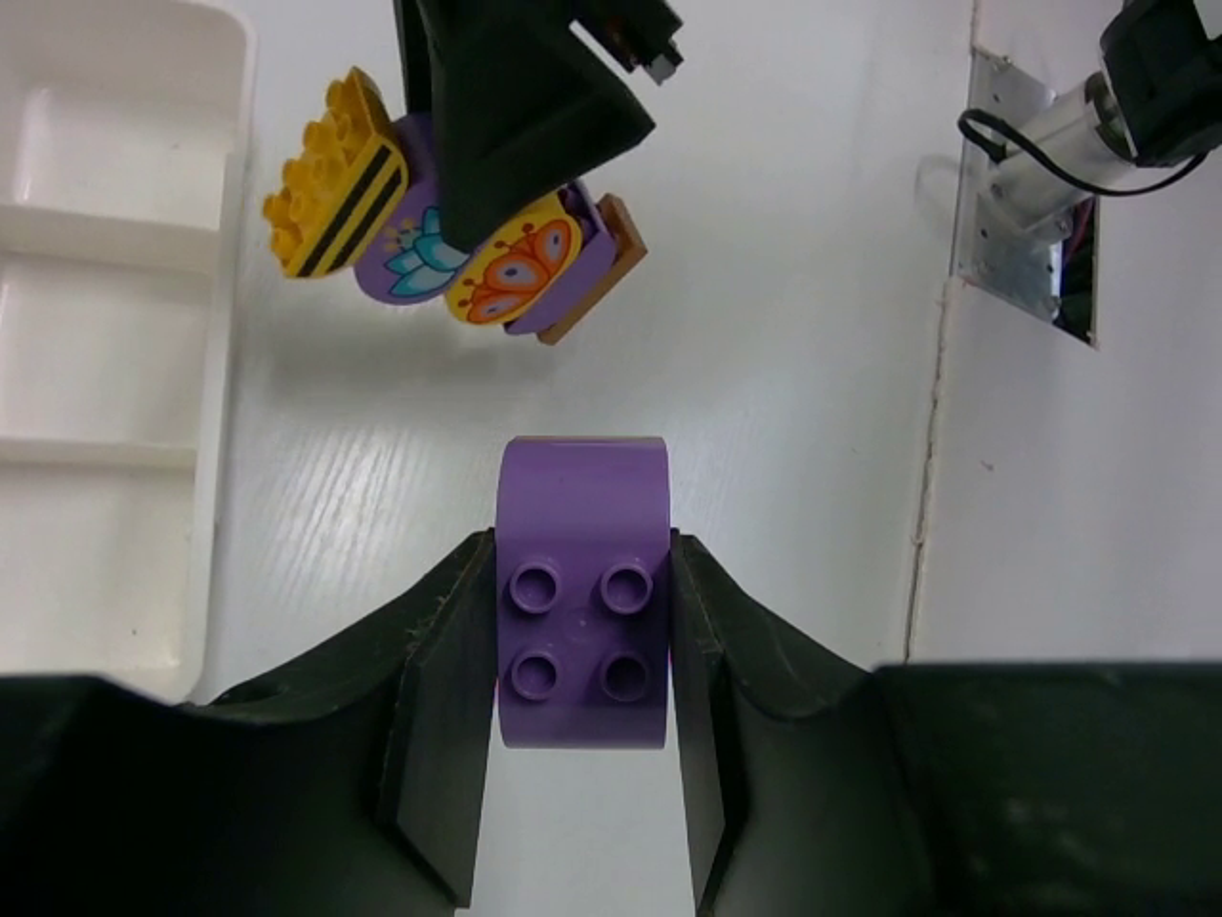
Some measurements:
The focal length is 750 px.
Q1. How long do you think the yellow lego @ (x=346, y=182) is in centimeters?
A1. 6.2 centimeters.

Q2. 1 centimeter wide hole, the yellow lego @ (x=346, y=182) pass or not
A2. No.

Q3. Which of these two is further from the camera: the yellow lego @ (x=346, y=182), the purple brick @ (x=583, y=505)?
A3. The yellow lego.

